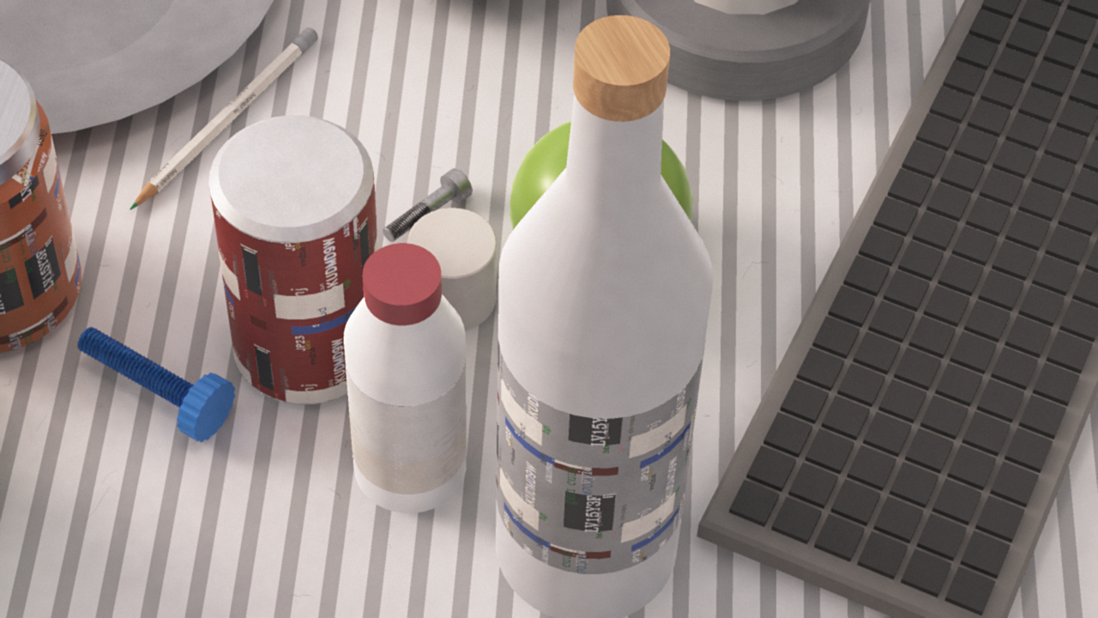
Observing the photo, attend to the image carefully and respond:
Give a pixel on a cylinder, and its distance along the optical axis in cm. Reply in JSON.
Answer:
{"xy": [461, 260], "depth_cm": 100.6}

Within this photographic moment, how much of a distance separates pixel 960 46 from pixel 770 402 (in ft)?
0.772

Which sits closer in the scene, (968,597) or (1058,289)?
(968,597)

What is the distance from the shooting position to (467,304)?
1018 mm

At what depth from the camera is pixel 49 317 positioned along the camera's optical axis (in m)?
1.013

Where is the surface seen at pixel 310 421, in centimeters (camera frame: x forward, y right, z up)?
(100.2, -10.3, -4.8)

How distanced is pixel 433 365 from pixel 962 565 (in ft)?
0.774

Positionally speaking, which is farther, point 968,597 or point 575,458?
point 968,597

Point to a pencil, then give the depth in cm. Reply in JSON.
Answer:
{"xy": [226, 115], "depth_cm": 109.5}

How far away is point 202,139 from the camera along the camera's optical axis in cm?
108.6

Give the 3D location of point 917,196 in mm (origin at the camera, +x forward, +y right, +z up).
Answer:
(1064, 169, 51)

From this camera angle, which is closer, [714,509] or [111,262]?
[714,509]

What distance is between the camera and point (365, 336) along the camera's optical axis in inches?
35.29

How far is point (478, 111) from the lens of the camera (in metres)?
1.111

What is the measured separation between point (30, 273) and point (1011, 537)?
16.79 inches

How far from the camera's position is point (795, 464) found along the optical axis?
97.8 cm

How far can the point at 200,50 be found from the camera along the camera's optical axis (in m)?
1.109

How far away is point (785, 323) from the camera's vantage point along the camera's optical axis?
3.412 ft

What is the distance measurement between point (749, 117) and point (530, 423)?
0.316 metres
